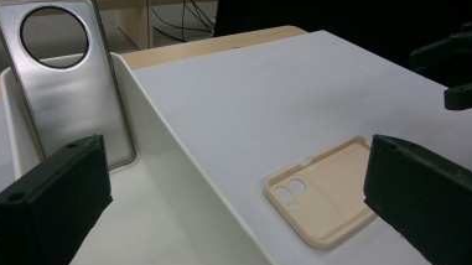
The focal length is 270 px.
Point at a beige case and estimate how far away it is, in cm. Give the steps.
Pixel: (315, 190)
Endpoints: (311, 157), (349, 237)
Size in pixels = √((349 − 311)² + (237 − 157)²) = 89 px
Real size ≈ 9.2 cm
Distance = focal length × real size / size in pixels = 270 × 9.2 / 89 = 27.9 cm
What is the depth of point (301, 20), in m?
1.323
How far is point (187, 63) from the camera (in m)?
0.459
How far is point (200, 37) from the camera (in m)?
2.021
